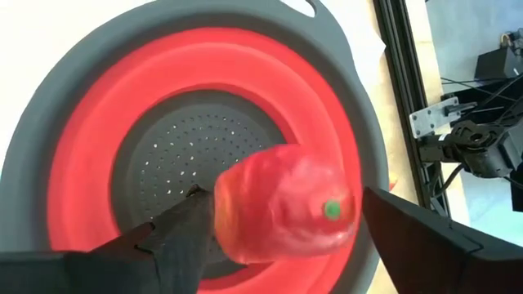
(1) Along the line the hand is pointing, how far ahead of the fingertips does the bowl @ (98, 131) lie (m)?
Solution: 0.024 m
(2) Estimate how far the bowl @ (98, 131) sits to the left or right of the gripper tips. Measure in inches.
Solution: Left by 3.5 in
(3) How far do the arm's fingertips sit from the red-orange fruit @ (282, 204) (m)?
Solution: 0.005 m
